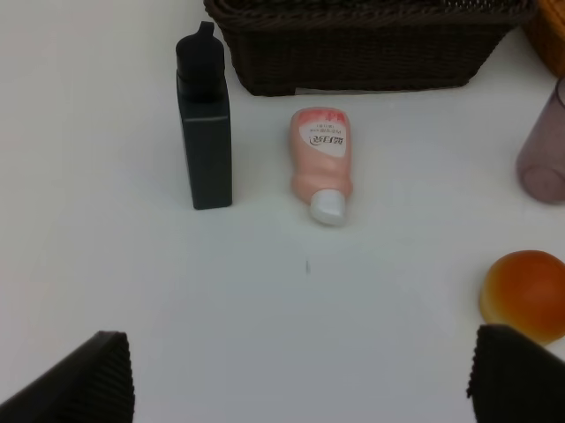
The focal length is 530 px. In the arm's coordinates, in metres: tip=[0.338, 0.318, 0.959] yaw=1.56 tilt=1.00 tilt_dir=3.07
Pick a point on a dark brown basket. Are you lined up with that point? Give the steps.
Dark brown basket: at (291, 46)
Going straight down, the gripper lands: below the picture
Error right in the picture ~ 0.021 m
Error up in the picture ~ 0.345 m
Picture right, in the arm's axes = (cos(yaw), sin(yaw)) = (cos(1.56), sin(1.56)) = (0.011, 1.000)
Picture up, in the arm's axes = (-sin(yaw), cos(yaw)) = (-1.000, 0.011)
Move = error right * picture right + error up * picture up = 0.021 * (0.011, 1.000) + 0.345 * (-1.000, 0.011) = (-0.345, 0.025) m
Goal = tip + move = (0.338, 0.318) + (-0.345, 0.025) = (-0.007, 0.343) m
Length of the move = sqrt((-0.345)**2 + 0.025**2) = 0.346 m
Lined up (within 0.02 m)? 0.346 >= 0.02, so no
